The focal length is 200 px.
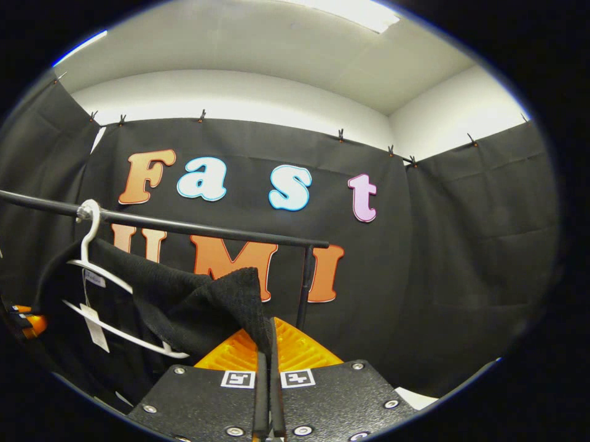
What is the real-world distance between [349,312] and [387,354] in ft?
1.975

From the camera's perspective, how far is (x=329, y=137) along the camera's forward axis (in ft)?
3.834

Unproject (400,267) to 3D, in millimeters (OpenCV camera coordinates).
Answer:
(663, 312, 1059)

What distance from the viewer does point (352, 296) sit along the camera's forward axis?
0.931 metres

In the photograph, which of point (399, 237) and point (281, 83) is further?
point (281, 83)

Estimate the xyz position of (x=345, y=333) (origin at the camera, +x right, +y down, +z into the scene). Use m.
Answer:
(0.299, 0.678, 0.875)

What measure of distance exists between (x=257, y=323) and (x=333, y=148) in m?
1.225

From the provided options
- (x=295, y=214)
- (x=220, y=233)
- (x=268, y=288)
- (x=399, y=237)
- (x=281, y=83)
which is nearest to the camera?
(x=220, y=233)

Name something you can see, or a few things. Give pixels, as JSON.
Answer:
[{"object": "tilted hanger", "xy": [95, 270]}]

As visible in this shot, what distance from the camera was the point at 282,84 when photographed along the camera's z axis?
1490 millimetres

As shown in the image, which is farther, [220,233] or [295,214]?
[295,214]

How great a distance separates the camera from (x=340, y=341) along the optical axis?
85.9cm

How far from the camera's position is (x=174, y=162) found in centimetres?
83.5

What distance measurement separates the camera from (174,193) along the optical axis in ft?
2.610

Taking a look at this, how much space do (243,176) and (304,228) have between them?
16.24 inches

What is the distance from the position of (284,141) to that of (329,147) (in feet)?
0.951

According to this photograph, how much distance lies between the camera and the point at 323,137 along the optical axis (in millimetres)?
1149

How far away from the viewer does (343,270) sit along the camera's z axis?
3.109ft
